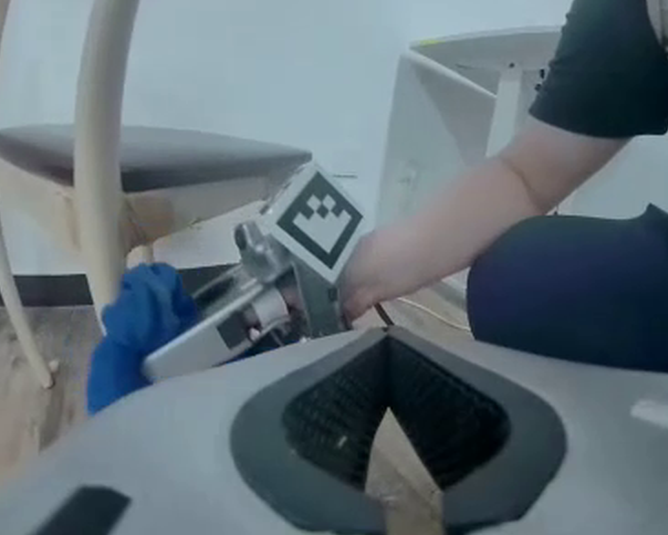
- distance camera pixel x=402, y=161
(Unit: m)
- 0.836 m
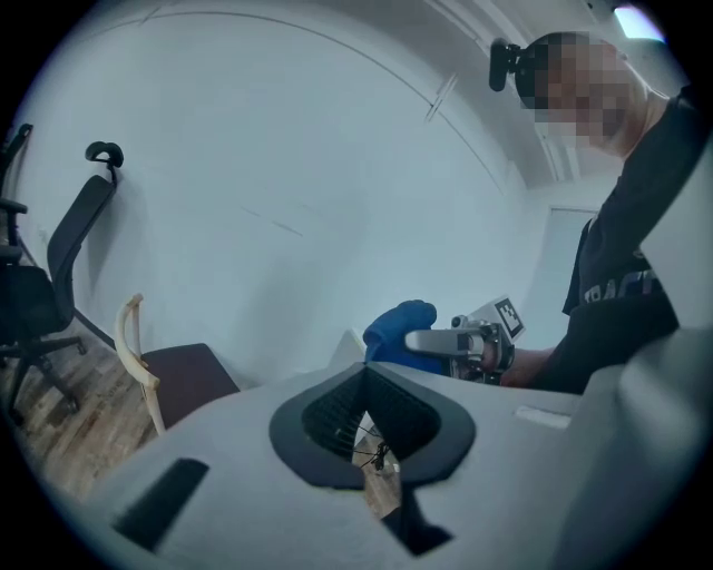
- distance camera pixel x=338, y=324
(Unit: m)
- 0.808 m
